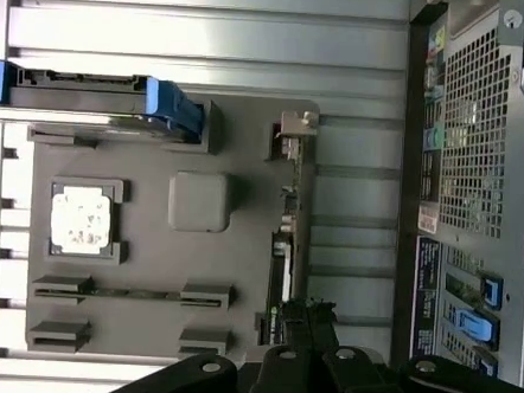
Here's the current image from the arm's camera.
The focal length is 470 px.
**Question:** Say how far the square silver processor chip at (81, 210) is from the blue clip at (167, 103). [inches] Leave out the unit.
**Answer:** 6.9

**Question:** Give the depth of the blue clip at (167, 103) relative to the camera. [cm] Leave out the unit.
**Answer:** 21.3

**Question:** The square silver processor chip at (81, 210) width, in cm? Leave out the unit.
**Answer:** 4.4

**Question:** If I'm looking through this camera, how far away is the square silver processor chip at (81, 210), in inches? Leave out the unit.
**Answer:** 13.6

